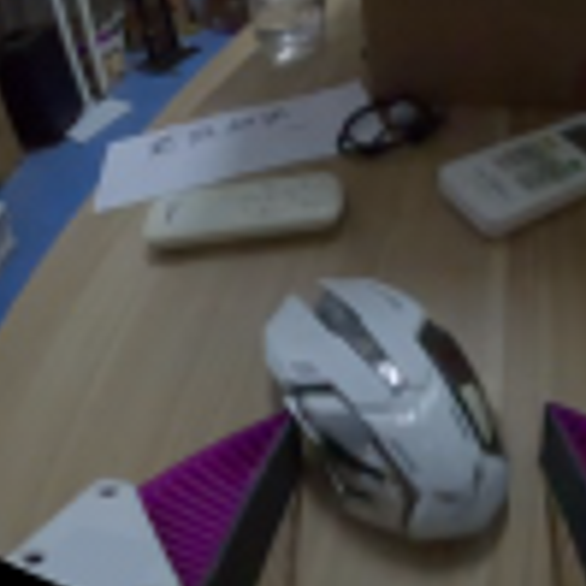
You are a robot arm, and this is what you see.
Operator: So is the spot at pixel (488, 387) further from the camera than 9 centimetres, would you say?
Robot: Yes.
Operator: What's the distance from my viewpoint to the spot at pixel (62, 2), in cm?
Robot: 178.7 centimetres.
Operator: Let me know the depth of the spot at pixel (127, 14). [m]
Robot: 2.299 metres.
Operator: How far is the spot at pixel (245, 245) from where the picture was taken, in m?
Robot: 0.294 metres.
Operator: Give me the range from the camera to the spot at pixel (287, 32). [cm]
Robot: 43.4 centimetres.
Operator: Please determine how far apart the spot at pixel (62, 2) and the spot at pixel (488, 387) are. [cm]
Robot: 228.3 centimetres.
